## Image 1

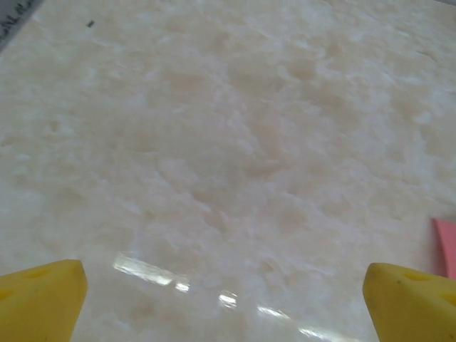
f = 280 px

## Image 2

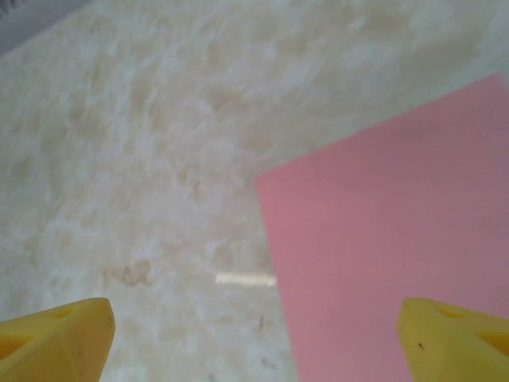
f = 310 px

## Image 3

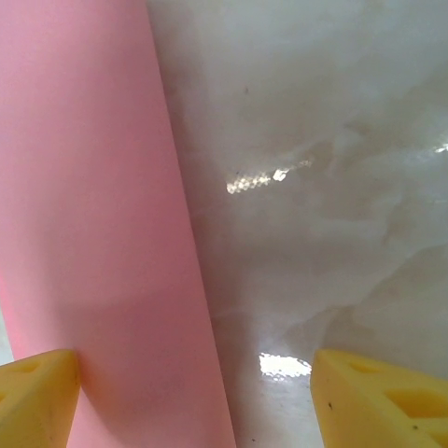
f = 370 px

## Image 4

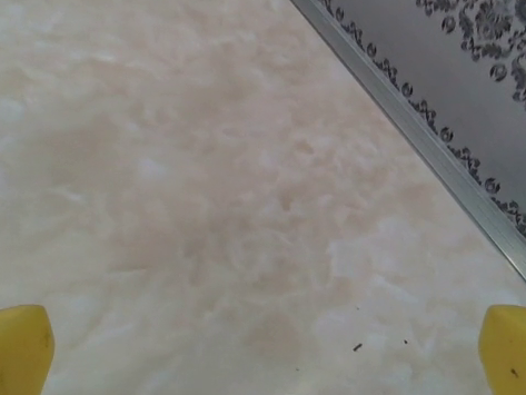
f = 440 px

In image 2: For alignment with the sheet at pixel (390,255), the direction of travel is right.
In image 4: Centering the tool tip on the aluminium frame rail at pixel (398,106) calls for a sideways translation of one hundred ten millimetres to the right.
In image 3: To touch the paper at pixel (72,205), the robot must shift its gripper thirty-three millimetres to the left, thirty-five millimetres up and twenty-three millimetres forward.
